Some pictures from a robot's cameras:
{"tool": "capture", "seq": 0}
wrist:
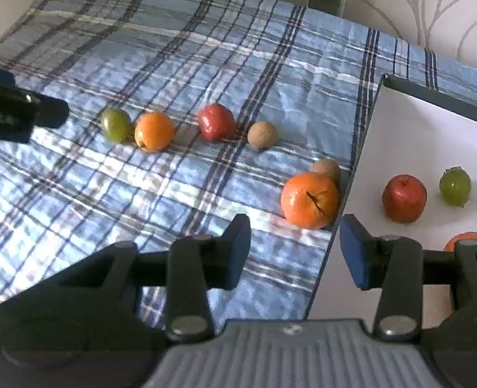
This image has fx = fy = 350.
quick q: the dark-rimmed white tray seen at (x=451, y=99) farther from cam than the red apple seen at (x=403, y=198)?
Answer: yes
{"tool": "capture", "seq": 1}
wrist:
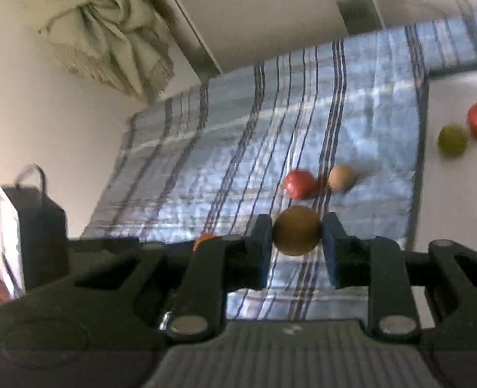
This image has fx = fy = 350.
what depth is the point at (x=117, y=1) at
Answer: 56.6cm
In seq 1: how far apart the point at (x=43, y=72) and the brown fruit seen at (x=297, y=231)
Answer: 66.9cm
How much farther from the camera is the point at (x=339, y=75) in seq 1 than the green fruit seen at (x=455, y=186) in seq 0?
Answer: 20.3cm
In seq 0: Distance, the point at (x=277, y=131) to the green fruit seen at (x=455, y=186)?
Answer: 16.0cm
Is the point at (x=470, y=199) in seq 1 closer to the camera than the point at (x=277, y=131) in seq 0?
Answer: yes
